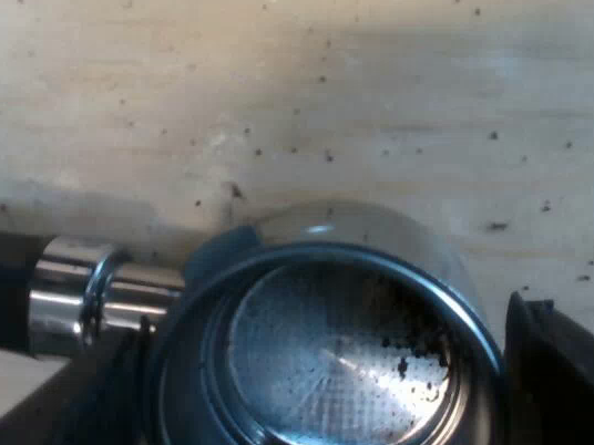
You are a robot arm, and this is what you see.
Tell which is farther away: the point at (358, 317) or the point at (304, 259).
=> The point at (358, 317).
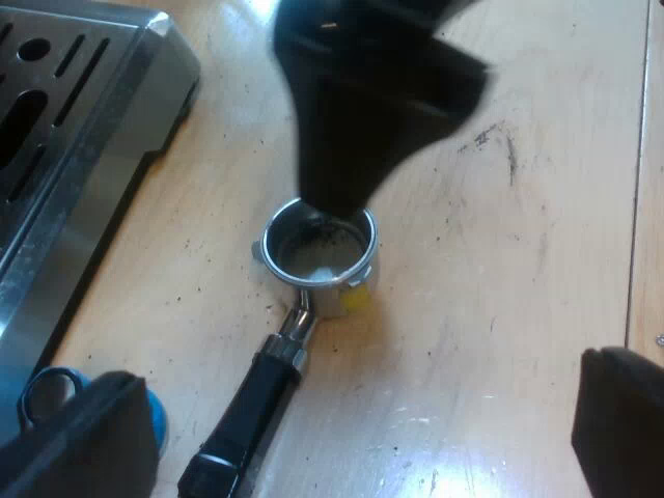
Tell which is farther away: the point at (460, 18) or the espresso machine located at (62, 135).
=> The point at (460, 18).
